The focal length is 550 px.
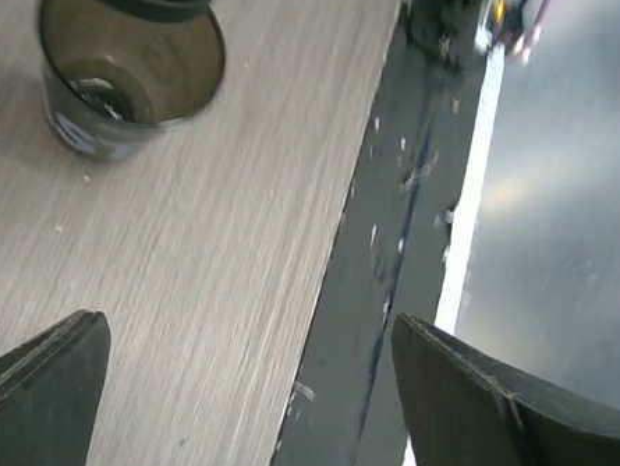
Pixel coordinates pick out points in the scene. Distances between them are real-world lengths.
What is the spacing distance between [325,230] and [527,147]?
0.850 ft

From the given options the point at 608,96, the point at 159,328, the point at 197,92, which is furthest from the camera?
the point at 608,96

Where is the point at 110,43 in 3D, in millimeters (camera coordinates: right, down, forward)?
(-115, -109, 311)

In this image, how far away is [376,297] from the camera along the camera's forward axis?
413 mm

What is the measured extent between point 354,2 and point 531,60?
222 millimetres

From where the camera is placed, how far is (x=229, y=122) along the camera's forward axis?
37.7 cm

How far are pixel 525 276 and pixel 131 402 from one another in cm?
36.4

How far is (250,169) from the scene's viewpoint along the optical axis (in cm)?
37.8

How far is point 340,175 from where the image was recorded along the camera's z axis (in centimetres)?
42.0

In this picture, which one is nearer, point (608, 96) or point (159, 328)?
point (159, 328)

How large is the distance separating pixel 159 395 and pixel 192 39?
0.20 metres

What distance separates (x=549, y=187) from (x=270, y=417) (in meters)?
0.37

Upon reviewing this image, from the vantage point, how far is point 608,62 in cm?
66.4

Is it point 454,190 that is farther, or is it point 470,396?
point 454,190

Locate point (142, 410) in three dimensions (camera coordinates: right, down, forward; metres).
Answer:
(-0.097, 0.103, 0.304)

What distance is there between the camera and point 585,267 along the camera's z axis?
55.9 centimetres

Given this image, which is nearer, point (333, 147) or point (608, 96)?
point (333, 147)

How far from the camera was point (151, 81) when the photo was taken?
328mm

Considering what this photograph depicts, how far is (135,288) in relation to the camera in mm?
318

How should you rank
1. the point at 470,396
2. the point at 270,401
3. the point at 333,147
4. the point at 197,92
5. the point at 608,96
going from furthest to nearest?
the point at 608,96 → the point at 333,147 → the point at 270,401 → the point at 197,92 → the point at 470,396

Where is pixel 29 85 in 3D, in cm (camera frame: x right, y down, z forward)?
(-16.4, -8.6, 30.9)

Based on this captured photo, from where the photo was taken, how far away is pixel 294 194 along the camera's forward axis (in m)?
0.39

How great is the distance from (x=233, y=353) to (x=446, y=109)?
0.962 feet
